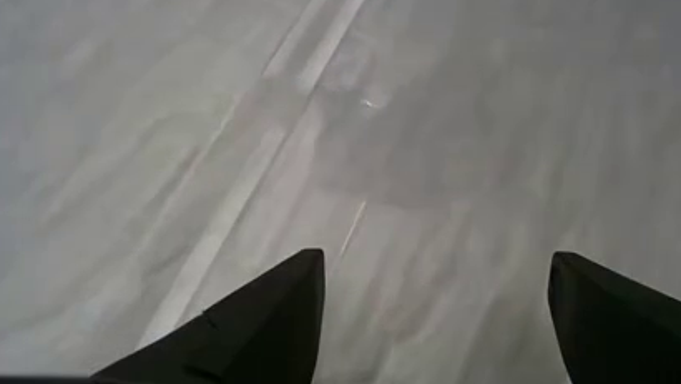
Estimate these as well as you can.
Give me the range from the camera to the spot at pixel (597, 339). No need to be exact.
~8 centimeters
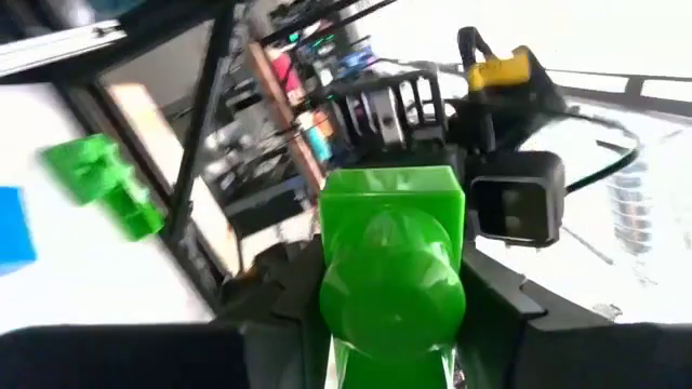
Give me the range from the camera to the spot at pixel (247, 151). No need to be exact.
~280 centimeters
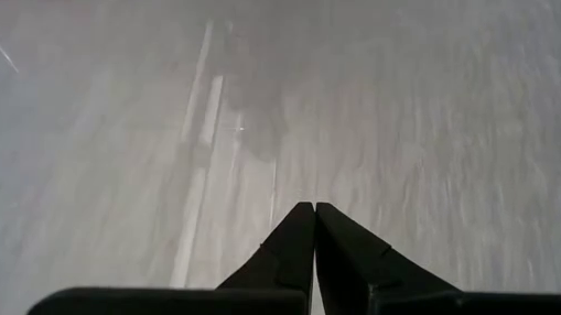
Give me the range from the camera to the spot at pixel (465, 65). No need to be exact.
~28 centimeters
